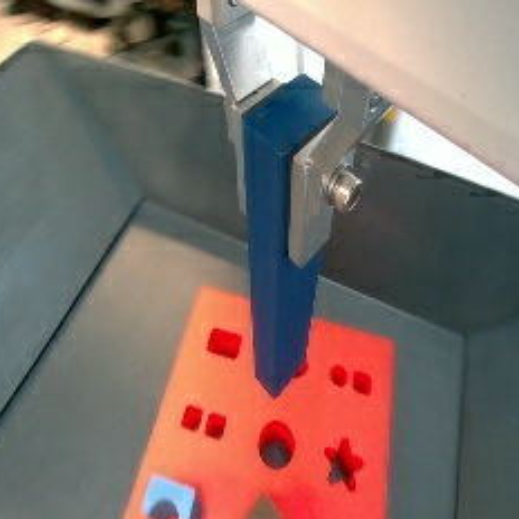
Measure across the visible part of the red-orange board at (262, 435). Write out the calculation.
Physical size: about 23.4 cm
Edges: (152, 430), (387, 441)
Size in the image = sqrt((387 - 152)^2 + (441 - 430)^2) = 235 px
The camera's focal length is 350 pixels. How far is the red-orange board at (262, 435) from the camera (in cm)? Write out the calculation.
Distance from the camera = focal length * physical size / size in the image = 350 * 23.4 / 235 = 34.9 cm
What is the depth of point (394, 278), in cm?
44.9
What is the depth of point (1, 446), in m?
0.39
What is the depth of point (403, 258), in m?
0.43
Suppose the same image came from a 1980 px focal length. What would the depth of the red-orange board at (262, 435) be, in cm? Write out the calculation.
Distance from the camera = focal length * physical size / size in the image = 1980 * 23.4 / 235 = 197.2 cm
